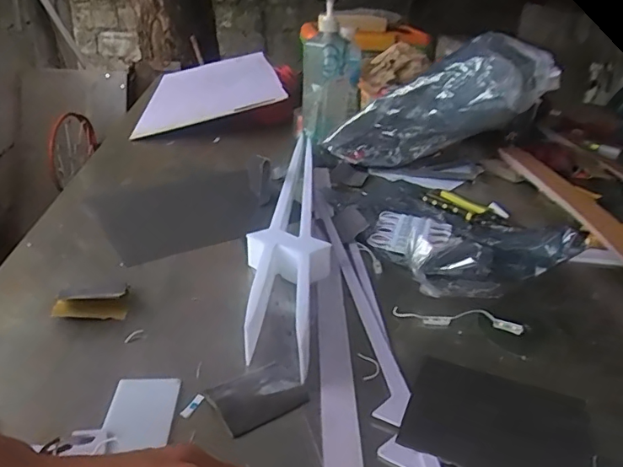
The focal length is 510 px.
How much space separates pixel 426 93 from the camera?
0.757 m

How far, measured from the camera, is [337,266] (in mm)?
598

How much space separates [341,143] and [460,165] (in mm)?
207

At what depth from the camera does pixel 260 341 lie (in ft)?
1.588

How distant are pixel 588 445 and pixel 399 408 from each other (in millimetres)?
141

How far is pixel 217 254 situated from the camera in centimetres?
63.5

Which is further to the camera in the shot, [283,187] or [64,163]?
[64,163]

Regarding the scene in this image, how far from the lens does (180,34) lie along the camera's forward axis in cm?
247.1

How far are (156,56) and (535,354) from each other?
2.369 metres

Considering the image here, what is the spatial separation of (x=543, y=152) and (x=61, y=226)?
796mm

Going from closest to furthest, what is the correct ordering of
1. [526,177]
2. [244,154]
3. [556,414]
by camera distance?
[556,414]
[526,177]
[244,154]

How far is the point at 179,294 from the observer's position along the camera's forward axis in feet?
1.795

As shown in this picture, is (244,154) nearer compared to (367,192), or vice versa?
(367,192)

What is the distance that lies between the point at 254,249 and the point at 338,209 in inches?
7.18

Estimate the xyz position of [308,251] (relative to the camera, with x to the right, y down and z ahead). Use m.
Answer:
(-0.004, 0.020, 0.551)

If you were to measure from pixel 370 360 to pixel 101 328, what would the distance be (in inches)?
10.31

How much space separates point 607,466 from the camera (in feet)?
1.201

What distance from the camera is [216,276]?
59.4 centimetres

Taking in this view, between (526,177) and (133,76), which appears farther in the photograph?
(133,76)

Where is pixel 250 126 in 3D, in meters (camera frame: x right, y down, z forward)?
(-0.126, -0.223, 1.061)

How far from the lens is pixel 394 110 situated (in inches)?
32.22

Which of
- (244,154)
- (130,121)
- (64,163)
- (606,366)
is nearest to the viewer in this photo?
(606,366)

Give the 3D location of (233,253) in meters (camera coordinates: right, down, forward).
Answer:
(-0.098, 0.025, 0.638)
